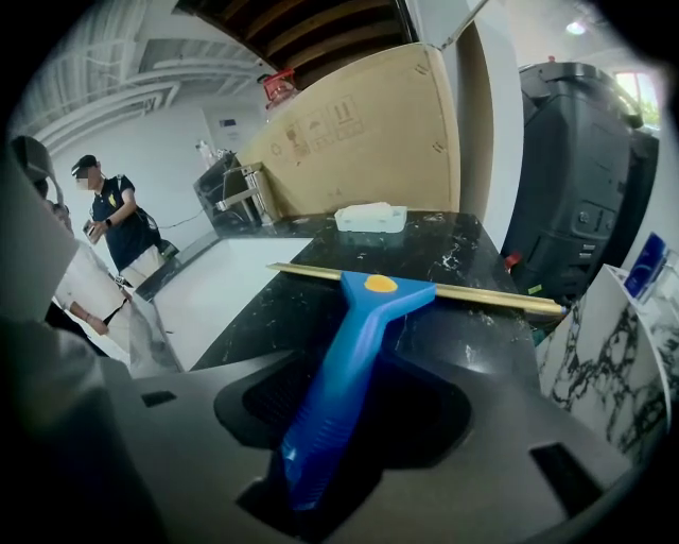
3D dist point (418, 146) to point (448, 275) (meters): 0.218
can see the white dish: 1.
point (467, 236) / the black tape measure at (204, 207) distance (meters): Not in frame.
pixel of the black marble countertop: (456, 250)
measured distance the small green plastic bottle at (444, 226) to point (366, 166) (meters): Small green plastic bottle not found.
